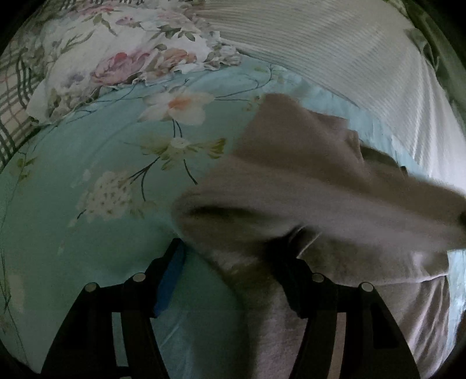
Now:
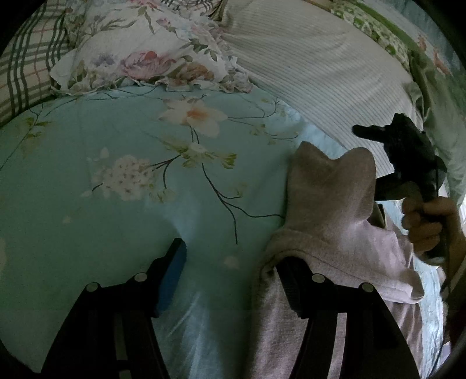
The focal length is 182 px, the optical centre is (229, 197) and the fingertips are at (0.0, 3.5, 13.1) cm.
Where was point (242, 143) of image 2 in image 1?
[232, 123]
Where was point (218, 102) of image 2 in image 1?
[203, 83]
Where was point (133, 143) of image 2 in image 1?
[112, 156]
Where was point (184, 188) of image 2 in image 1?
[164, 196]
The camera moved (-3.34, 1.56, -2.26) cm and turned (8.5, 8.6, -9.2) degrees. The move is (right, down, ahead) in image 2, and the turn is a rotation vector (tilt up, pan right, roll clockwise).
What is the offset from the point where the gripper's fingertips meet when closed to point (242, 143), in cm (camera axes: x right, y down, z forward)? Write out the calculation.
In image 1: (232, 123)
Lens distortion: small
Corrected for the turn = (232, 123) rotated by (-8.5, -8.6, 9.2) degrees = (214, 152)
Parallax in x = 214 - 242 = -28 px
Pixels from centre = 214 - 229 = -15 px
Depth = (focal length * move right - pixels from centre * move ahead) / parallax = (182 * (-3.34) - (-15) * (-2.26)) / (-28) = (-607.88 - 33.9) / (-28) = -641.78 / (-28) = 22.9 cm
Right of the camera: about 1.7 cm
Down from the camera: about -7.0 cm
Offset = (right, down, depth) - fingertips = (1.7, -7.0, 22.9) - (0.0, 3.5, 13.1) = (1.7, -10.5, 9.8) cm
Is that point where the fingertips would close? no
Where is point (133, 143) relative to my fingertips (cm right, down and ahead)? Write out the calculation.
In image 1: (112, 156)
Lens distortion: too large to triangulate
Estimated depth: about 15.5 cm
Right of the camera: about -9.4 cm
Down from the camera: about -5.3 cm
Offset = (right, down, depth) - fingertips = (-9.4, -5.3, 15.5) - (0.0, 3.5, 13.1) = (-9.4, -8.8, 2.4) cm
Is that point where the fingertips would close? no
